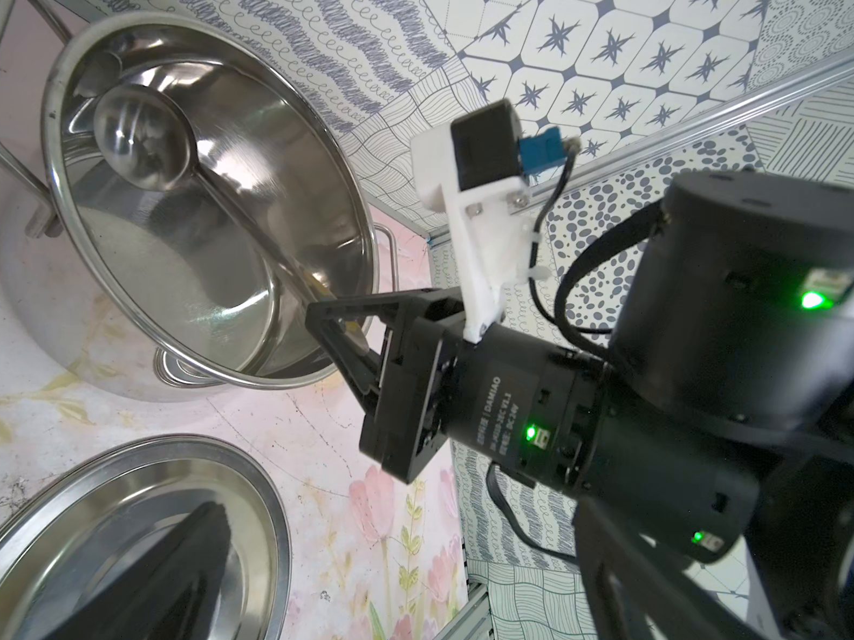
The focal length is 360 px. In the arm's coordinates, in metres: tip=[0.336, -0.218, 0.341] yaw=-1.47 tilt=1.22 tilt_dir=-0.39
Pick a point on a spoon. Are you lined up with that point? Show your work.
Spoon: pixel (141, 139)
Spot straight below the gripper: (53, 527)
Error right in the picture ≈ -0.061 m (measured in the arm's xy plane; from this camera angle, the point appears right of the landing spot)
Error up in the picture ≈ 0.249 m
Picture right, in the arm's axes = (cos(yaw), sin(yaw)) = (cos(-1.47), sin(-1.47)) = (0.101, -0.995)
Picture up, in the arm's axes = (-sin(yaw), cos(yaw)) = (0.995, 0.101)
Move = error right × picture right + error up × picture up = -0.061 × (0.101, -0.995) + 0.249 × (0.995, 0.101) = (0.242, 0.086) m
Goal = tip + move = (0.336, -0.218) + (0.242, 0.086) = (0.578, -0.132) m
Length of the move = √(0.242² + 0.086²) = 0.257 m
Lined up (within 0.02 m)? 0.257 ≥ 0.02, so no
